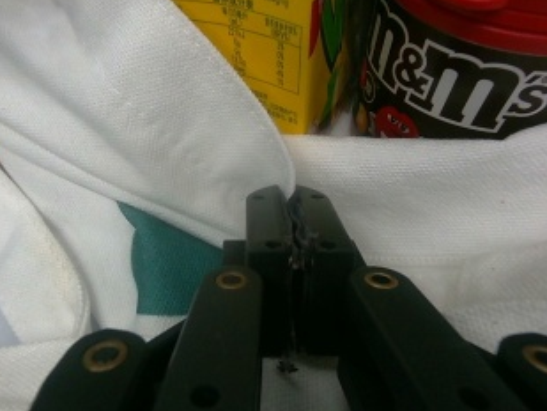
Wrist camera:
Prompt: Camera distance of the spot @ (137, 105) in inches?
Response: 4.1

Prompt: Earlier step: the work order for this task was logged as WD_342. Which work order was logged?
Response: The work order logged was WD_342.

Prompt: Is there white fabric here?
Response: Yes, white fabric covers much of the view.

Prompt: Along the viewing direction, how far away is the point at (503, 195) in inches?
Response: 4.3

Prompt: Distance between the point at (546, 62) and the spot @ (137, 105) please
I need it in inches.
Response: 3.8

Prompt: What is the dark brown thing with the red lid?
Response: An M&M's container

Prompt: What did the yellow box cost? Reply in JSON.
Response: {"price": null, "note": "can't tell from the photo"}

